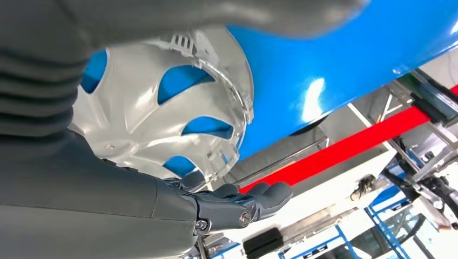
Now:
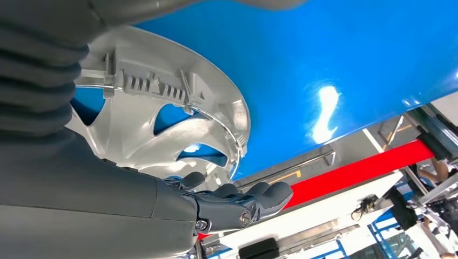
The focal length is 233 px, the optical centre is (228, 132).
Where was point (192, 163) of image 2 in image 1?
[196, 140]
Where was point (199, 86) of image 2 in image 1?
[204, 42]
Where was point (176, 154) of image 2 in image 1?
[180, 127]
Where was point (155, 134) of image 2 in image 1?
[160, 103]
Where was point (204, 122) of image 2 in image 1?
[208, 89]
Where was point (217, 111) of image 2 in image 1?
[224, 71]
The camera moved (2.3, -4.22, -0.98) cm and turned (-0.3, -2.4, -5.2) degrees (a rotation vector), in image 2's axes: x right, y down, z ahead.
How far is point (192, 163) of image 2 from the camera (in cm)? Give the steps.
In image 1: (196, 140)
Lens distortion: small
Corrected for the turn = (196, 140) rotated by (0.3, 2.4, 5.2) degrees = (205, 136)
Disparity in y = 136 - 163 = -27 px
Pixels from centre = 136 - 132 = 4 px
Depth = (focal length · move down - pixels from centre · move ahead) / disparity = (233 · (-4.22) - 4 · (-0.98)) / (-27) = (-983.26 - (-3.92)) / (-27) = -979.34 / (-27) = 36.3 cm
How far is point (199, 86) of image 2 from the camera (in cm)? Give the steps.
In image 1: (204, 42)
Lens distortion: small
Corrected for the turn = (204, 42) rotated by (0.3, 2.4, 5.2) degrees = (222, 39)
Disparity in y = 39 - 86 = -47 px
Pixels from centre = 39 - 132 = -93 px
Depth = (focal length · move down - pixels from centre · move ahead) / disparity = (233 · (-4.22) - (-93) · (-0.98)) / (-47) = (-983.26 - 91.14) / (-47) = -1074.4 / (-47) = 22.9 cm
